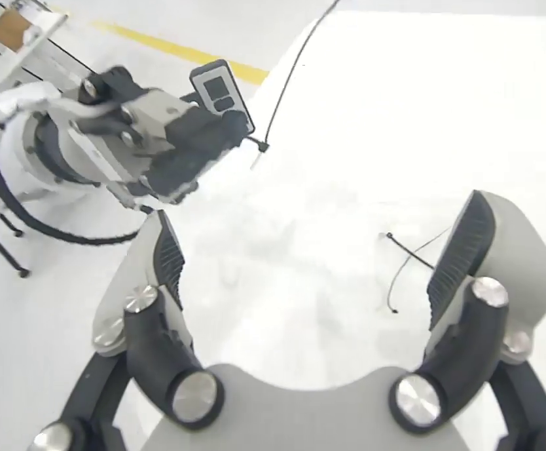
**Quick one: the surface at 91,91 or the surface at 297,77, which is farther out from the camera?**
the surface at 297,77

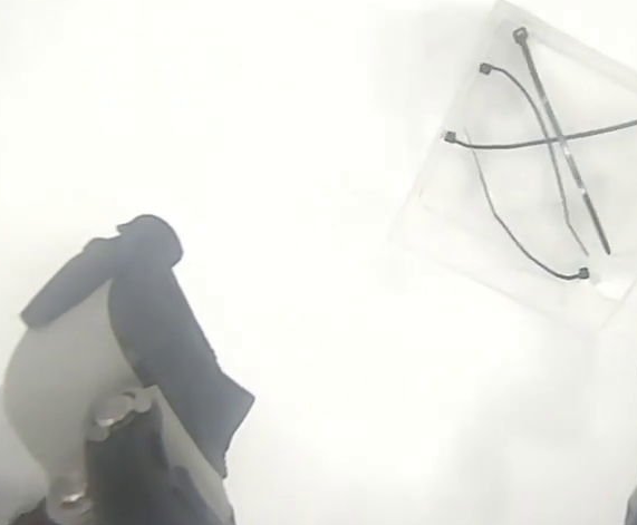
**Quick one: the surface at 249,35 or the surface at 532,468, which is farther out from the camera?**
the surface at 532,468

